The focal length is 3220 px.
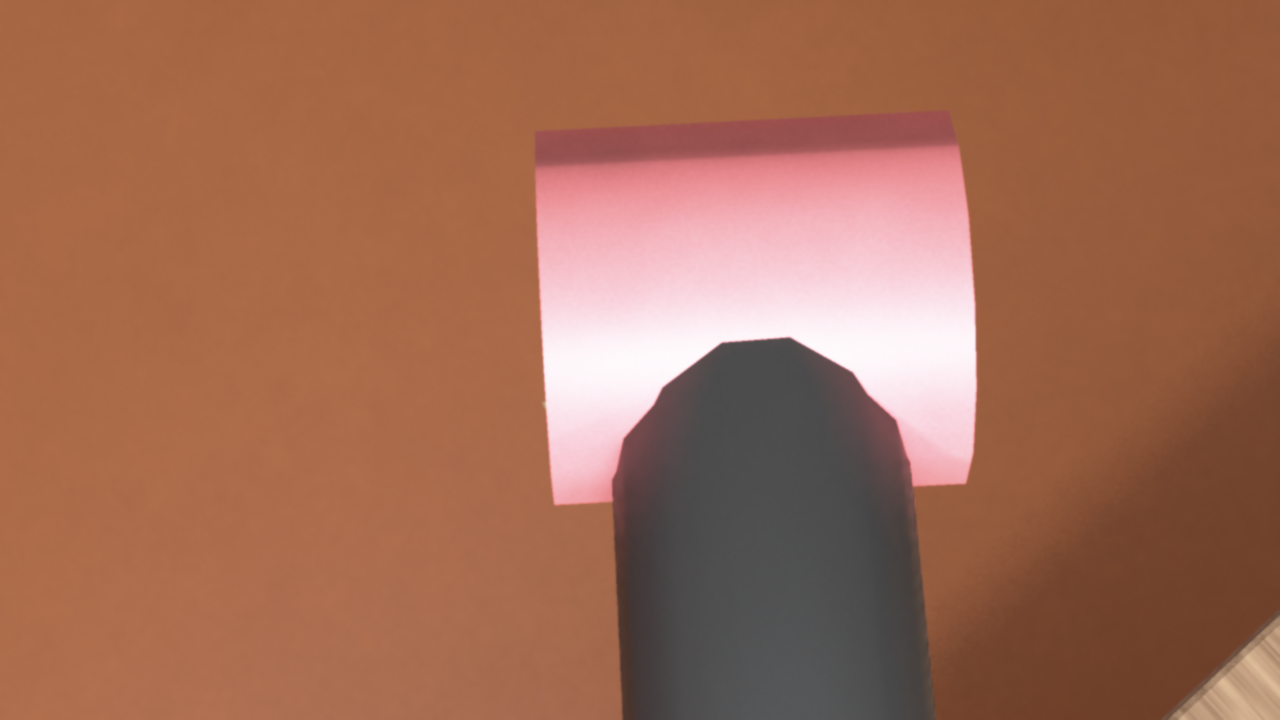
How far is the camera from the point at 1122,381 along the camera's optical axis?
1889mm

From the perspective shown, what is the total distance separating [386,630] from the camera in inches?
73.34

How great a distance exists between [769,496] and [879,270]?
50 mm

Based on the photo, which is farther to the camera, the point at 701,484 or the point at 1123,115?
the point at 1123,115

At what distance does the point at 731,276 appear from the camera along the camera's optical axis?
2.005 ft

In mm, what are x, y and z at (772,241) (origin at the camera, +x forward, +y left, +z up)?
(612, -25, 23)

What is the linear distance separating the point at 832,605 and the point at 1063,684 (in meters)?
1.296

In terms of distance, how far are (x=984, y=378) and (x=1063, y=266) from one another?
0.083 meters

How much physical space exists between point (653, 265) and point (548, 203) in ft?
0.079

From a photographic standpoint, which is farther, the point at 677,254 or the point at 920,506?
the point at 920,506

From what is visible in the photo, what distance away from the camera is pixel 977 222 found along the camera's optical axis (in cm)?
190.7

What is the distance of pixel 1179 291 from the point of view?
1.899 metres

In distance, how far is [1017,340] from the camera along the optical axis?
6.212 feet

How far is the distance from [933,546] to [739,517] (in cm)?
129.0

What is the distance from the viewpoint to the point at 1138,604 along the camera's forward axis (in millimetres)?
1865

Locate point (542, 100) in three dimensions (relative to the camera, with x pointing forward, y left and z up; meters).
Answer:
(1.920, 0.058, 0.155)

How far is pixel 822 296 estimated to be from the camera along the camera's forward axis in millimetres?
611

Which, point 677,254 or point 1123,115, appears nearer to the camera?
point 677,254

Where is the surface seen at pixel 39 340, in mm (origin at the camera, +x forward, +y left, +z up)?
(1894, 354, 11)

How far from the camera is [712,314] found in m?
0.610
